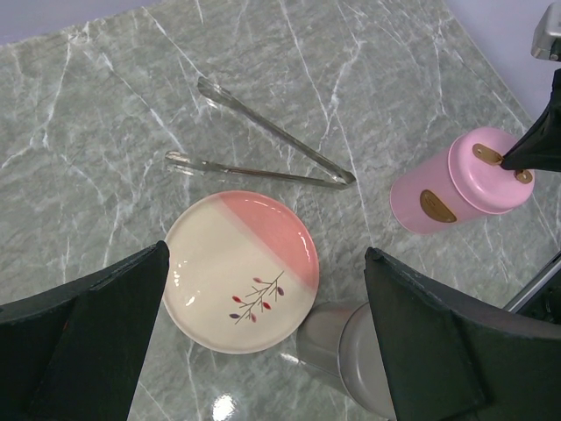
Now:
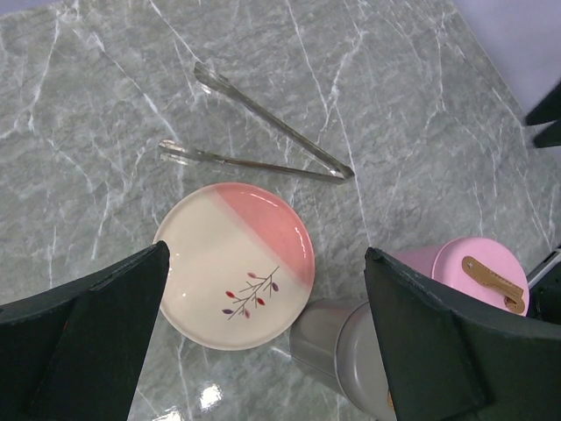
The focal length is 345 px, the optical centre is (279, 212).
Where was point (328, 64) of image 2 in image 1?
[327, 74]
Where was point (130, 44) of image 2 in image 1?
[136, 62]
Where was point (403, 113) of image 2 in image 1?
[403, 118]
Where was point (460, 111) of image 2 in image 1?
[460, 115]
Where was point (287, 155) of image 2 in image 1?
[289, 163]
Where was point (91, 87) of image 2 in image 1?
[101, 104]
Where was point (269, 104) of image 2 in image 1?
[271, 114]
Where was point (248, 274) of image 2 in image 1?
[254, 279]
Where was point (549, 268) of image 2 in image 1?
[557, 268]
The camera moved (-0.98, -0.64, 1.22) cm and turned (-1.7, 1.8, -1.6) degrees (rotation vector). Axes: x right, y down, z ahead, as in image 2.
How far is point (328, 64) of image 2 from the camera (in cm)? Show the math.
Match in image 1: (327, 74)
Lens distortion: small
With the camera's turn undone = (327, 74) rotated by (1.7, -1.8, 1.6) degrees = (321, 64)
Parallax in x = 321 - 328 = -7 px, too small to triangulate
Depth by eye: about 56.5 cm
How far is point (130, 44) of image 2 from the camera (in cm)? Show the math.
Match in image 1: (136, 62)
Lens distortion: small
With the camera's turn undone = (136, 62) rotated by (1.7, -1.8, 1.6) degrees = (126, 43)
Parallax in x = 126 - 130 = -4 px, too small to triangulate
Depth by eye: about 47.6 cm
